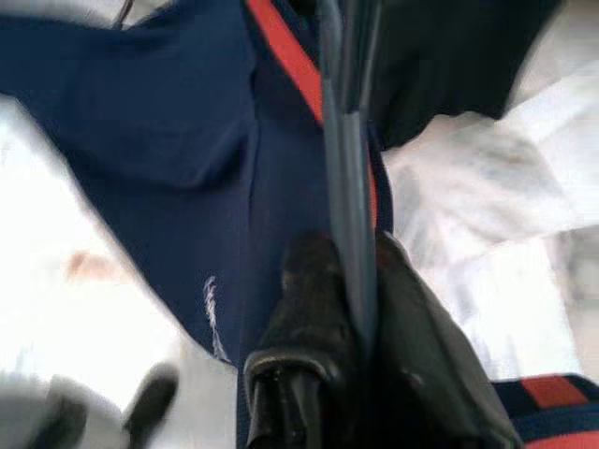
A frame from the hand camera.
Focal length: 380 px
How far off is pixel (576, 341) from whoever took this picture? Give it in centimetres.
74.8

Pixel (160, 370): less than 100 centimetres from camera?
yes

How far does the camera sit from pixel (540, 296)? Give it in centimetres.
79.1

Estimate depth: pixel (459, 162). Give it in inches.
37.2

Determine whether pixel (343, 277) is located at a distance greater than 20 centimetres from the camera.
no

